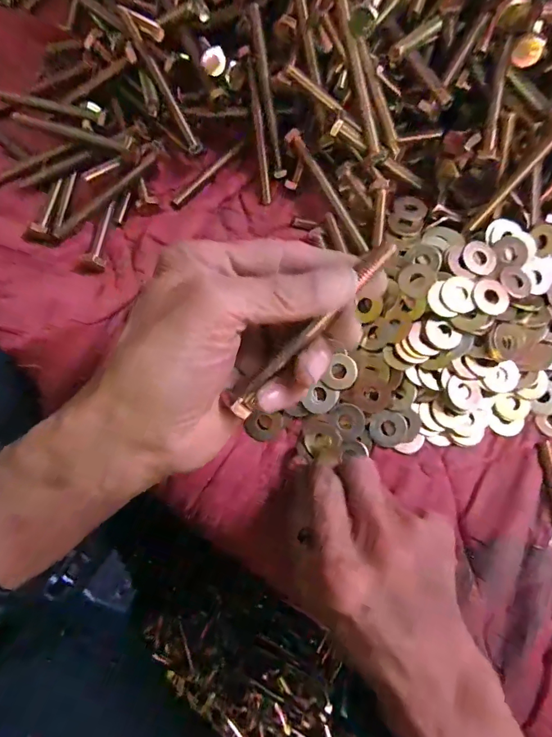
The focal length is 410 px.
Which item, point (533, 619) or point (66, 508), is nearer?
point (66, 508)

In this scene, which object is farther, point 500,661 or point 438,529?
point 500,661

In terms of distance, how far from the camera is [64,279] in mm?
322

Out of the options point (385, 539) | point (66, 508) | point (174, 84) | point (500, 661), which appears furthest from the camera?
point (174, 84)

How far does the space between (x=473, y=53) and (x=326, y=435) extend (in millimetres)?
276

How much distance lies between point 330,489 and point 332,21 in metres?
0.30

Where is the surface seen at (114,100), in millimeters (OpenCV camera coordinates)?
(-128, -212, 328)

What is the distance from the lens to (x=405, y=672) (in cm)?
20.6

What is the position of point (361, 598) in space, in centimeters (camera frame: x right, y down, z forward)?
(4.0, 10.7, 19.3)

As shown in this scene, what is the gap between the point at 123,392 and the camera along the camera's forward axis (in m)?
0.16

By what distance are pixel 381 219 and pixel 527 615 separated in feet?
0.91

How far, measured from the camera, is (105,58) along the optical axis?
1.035ft

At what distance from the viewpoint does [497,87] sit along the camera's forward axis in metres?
0.27

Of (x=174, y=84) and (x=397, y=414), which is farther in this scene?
(x=174, y=84)

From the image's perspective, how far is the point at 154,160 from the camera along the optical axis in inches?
12.62

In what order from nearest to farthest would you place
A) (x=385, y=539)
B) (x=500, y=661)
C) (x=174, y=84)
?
(x=385, y=539) < (x=500, y=661) < (x=174, y=84)

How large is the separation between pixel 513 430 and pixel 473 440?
29 millimetres

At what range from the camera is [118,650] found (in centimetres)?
33.1

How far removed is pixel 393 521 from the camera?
8.35 inches

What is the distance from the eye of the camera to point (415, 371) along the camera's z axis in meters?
0.28

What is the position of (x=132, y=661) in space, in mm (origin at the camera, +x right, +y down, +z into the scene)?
(-116, 237, 334)

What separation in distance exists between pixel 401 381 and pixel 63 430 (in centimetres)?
20.6

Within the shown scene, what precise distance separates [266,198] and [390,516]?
0.806ft
